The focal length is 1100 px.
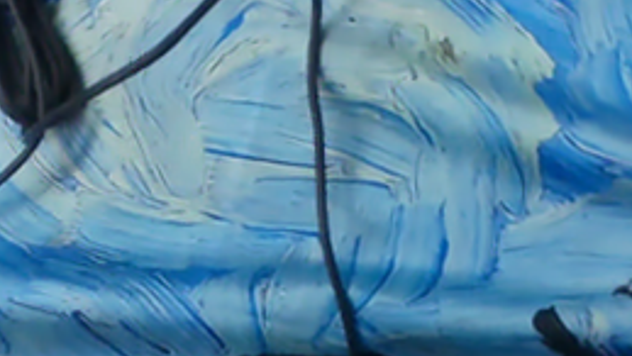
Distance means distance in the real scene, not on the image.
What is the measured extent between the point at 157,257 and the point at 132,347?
0.035 meters

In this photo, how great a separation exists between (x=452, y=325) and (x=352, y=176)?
6.7 centimetres

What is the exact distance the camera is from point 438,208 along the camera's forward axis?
1.379ft

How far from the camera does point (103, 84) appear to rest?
0.415m

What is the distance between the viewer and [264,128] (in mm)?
421

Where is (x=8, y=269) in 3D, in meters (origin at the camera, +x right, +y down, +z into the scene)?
(-0.116, 0.034, 0.407)

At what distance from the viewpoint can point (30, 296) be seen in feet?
1.332

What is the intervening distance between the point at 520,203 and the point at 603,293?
0.148ft

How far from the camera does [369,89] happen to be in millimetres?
417

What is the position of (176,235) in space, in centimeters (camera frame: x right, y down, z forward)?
(-5.3, 2.2, 41.8)

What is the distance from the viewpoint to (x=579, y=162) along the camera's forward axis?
41.9cm

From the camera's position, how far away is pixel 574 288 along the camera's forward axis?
0.420 m

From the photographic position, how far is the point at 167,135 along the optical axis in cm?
41.9

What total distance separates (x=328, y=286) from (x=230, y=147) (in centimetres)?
6.5

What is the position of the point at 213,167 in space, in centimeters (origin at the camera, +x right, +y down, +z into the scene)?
(-3.9, -0.4, 41.9)

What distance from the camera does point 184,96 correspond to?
42.1 centimetres

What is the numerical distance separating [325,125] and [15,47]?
12.1 cm

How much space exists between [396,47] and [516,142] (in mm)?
57
